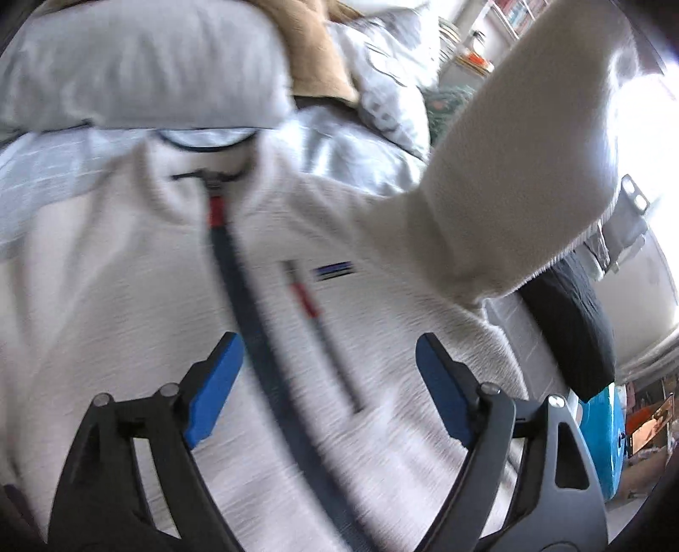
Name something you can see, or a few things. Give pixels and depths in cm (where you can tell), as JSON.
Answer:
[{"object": "cream fleece jacket", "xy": [127, 276], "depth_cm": 15.7}, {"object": "dark cushion", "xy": [572, 322]}, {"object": "small chest label", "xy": [333, 270], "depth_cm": 24.5}]

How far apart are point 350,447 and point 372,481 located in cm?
3.4

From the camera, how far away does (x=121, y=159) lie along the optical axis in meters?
0.204

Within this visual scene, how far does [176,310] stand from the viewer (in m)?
0.163

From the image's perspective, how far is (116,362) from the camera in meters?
0.124

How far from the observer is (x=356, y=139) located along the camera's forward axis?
438 millimetres

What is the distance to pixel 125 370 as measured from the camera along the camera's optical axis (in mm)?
126

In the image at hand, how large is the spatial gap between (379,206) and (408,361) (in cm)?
19.2

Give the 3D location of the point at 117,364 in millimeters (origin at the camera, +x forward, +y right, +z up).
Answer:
(124, -143, -63)

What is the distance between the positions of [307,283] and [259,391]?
0.099 meters

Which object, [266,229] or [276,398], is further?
[266,229]

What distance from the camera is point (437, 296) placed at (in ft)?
0.909

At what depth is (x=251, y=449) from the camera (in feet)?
0.448

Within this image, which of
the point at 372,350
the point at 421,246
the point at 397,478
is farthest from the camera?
the point at 421,246

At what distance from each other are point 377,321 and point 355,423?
9.4cm

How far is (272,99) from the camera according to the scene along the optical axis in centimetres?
30.2

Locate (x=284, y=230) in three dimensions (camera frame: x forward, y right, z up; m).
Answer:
(0.249, -0.044, 0.039)

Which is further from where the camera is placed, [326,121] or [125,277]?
[326,121]
